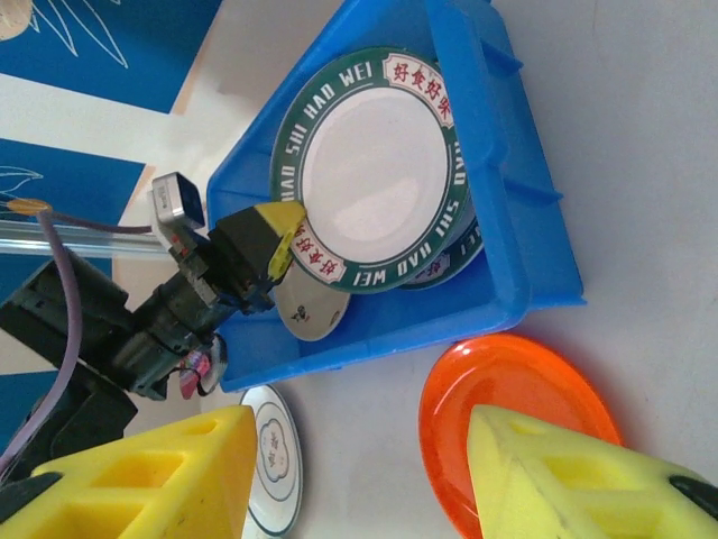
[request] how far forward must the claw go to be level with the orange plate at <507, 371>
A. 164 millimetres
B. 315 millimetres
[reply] A. 164 millimetres
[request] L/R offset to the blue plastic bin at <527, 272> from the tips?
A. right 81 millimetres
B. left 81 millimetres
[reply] A. right 81 millimetres
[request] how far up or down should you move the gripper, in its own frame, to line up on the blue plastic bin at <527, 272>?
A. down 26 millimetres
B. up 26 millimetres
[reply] A. down 26 millimetres
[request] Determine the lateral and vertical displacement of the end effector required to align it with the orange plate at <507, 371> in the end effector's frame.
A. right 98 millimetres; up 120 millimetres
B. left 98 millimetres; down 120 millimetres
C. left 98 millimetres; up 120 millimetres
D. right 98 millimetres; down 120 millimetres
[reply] D. right 98 millimetres; down 120 millimetres
